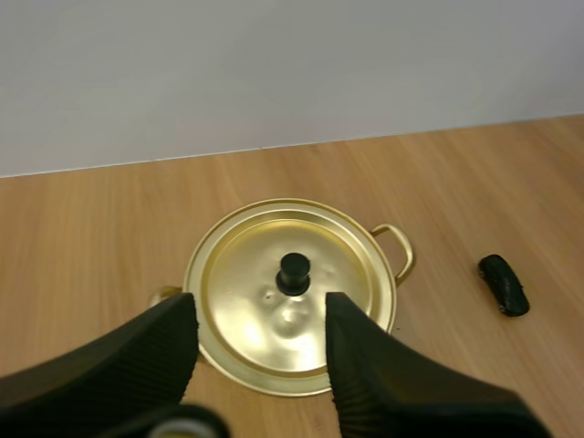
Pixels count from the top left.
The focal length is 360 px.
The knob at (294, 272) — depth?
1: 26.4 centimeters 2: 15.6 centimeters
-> 1
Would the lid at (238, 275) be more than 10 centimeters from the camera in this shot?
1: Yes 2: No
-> 1
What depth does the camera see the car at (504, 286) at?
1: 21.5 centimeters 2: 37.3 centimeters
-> 2
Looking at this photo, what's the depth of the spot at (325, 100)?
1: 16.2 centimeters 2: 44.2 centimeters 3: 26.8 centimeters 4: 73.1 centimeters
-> 2
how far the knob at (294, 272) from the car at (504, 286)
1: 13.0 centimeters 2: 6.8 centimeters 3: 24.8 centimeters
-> 3
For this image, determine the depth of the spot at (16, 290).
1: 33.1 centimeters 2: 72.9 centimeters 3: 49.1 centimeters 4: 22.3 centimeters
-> 1
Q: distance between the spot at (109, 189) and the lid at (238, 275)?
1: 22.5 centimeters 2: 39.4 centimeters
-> 1
